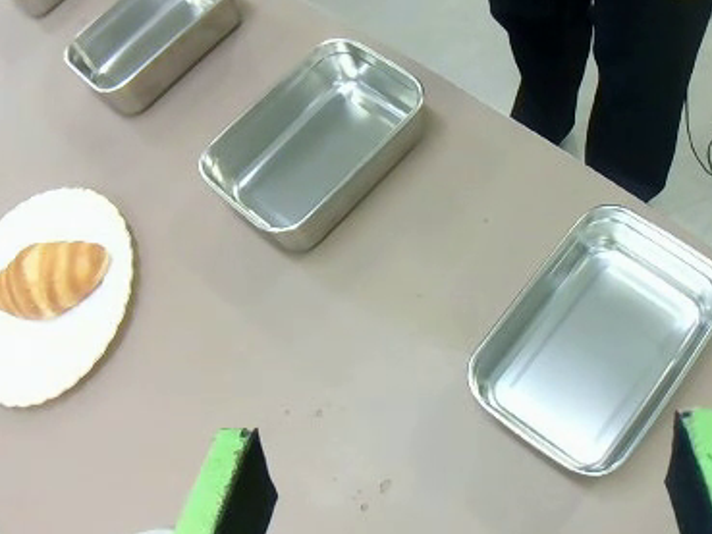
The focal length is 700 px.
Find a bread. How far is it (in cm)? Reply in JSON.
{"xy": [47, 278], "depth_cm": 56.3}
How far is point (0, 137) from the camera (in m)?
0.69
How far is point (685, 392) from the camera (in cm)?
50.9
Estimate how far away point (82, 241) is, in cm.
60.4
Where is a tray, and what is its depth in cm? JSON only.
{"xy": [602, 336], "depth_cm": 53.0}
